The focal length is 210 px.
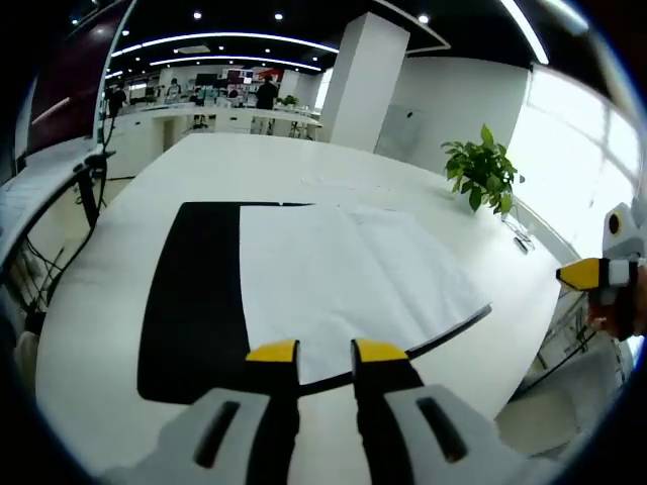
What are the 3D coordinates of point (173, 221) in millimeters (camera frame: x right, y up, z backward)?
(-239, 33, -271)

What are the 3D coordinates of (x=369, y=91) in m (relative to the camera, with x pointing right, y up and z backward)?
(0.581, 2.020, -2.282)

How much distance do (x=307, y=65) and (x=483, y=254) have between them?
7170 millimetres

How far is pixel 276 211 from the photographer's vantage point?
35.5cm

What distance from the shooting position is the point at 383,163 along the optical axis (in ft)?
3.257

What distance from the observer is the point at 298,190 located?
453 mm

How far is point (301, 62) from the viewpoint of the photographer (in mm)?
4730

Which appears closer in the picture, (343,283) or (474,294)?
(343,283)

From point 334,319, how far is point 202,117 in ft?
19.362

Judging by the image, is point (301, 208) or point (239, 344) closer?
point (239, 344)

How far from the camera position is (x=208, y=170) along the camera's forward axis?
449 mm

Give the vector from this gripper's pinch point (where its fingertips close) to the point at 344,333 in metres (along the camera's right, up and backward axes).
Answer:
(0.015, -0.033, -0.083)

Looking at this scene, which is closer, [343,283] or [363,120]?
[343,283]

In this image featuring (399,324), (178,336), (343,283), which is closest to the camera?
(178,336)

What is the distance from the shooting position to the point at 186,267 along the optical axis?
215 mm

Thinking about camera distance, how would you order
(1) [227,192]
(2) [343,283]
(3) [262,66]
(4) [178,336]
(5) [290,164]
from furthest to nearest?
(3) [262,66] > (5) [290,164] > (1) [227,192] > (2) [343,283] > (4) [178,336]

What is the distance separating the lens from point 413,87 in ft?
8.861

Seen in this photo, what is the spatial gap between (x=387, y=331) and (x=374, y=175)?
2.085 feet

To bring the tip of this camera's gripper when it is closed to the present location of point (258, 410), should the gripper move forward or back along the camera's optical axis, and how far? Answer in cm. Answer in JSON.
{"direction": "back", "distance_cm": 6.9}

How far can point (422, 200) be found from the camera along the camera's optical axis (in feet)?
2.130

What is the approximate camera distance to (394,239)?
361mm

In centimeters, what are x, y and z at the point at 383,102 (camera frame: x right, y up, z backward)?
(80.9, 196.6, -244.3)

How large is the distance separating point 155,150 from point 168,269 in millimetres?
2574

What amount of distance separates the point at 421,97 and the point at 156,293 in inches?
151.44

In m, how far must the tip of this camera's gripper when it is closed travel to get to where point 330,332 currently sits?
0.087

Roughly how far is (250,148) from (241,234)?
0.528 m

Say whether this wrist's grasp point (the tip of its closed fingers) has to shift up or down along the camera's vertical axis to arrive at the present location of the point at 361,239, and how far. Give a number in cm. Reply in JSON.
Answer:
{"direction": "up", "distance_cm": 6.3}
